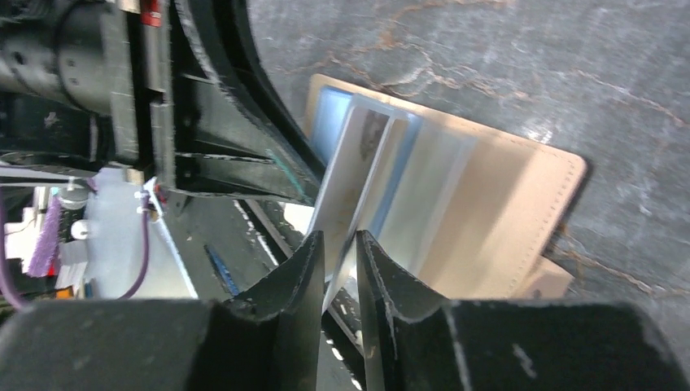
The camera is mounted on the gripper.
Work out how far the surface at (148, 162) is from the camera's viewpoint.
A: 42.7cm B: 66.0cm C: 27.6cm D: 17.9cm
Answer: D
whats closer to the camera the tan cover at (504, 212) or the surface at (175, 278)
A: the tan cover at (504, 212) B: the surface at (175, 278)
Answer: A
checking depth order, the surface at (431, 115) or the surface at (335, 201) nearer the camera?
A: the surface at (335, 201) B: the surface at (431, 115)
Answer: A
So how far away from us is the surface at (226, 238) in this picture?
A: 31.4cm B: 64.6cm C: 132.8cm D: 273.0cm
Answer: A
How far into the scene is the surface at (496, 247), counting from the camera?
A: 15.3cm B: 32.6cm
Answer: A
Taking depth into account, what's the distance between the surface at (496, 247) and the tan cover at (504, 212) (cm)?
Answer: 1.6cm
